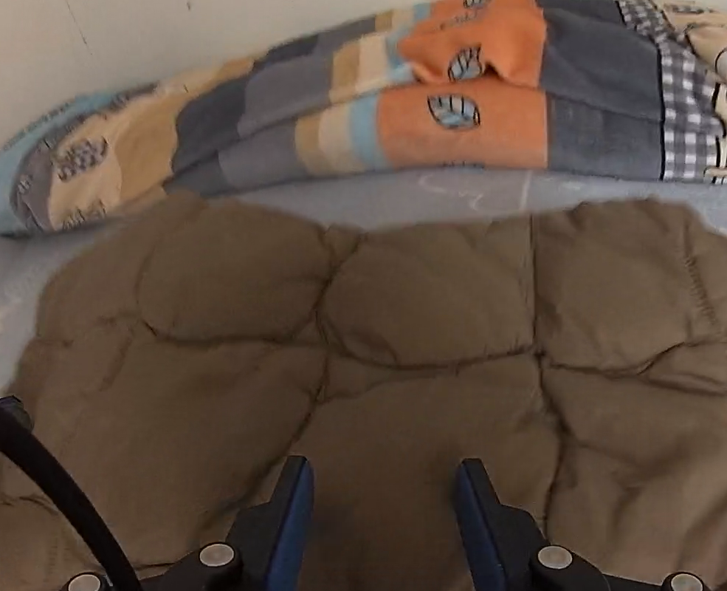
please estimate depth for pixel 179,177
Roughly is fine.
Roughly 56 cm.
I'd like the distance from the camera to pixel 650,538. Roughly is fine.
Roughly 11 cm.
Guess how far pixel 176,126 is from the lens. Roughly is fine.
Roughly 54 cm.
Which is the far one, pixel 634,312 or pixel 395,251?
Pixel 395,251.
